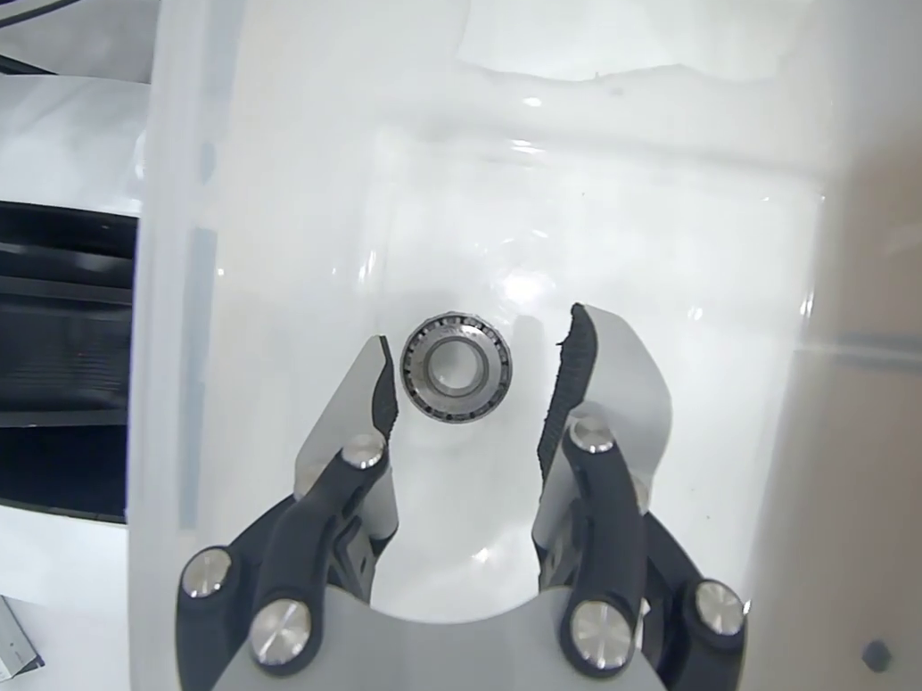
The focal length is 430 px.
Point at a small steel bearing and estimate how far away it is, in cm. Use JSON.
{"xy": [457, 369], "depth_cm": 14.5}
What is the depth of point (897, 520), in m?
0.114
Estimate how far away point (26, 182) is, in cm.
37.4
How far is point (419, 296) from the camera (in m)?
0.159
